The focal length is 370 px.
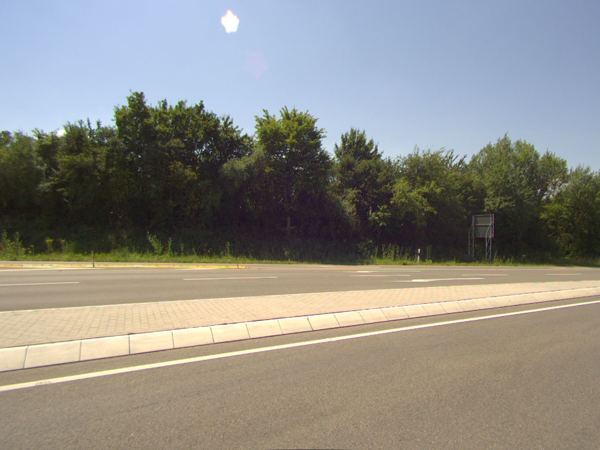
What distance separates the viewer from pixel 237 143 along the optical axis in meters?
28.8

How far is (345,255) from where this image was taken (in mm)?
25491

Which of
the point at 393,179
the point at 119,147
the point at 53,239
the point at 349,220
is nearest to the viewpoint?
the point at 53,239

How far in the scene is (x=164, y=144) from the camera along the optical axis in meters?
25.8

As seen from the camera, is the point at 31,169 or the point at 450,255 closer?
the point at 31,169

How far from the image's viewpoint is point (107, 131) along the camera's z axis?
85.4 feet

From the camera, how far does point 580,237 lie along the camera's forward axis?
44845 millimetres

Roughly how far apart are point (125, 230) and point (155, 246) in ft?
16.3

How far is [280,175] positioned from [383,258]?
905 cm

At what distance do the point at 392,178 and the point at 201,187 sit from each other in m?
16.1

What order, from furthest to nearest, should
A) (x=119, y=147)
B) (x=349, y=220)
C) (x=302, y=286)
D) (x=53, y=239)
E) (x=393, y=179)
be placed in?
(x=393, y=179)
(x=349, y=220)
(x=119, y=147)
(x=53, y=239)
(x=302, y=286)

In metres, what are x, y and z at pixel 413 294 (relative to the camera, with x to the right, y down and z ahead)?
(2.35, 1.38, 7.55)

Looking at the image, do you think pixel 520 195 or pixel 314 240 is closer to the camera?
pixel 314 240

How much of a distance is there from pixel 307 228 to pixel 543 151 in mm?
24695

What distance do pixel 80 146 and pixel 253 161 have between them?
11810mm

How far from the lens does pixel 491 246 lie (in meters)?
35.3

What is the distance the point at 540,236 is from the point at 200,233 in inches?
1434

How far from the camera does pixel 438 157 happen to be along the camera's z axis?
3305 centimetres

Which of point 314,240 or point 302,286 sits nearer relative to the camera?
point 302,286

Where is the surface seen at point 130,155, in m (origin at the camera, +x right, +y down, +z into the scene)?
(-11.44, -4.52, 25.38)

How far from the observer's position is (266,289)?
899 cm

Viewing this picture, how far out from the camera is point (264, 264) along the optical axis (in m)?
16.2

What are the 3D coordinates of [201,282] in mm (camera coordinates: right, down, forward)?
(-2650, 1482, 10032)
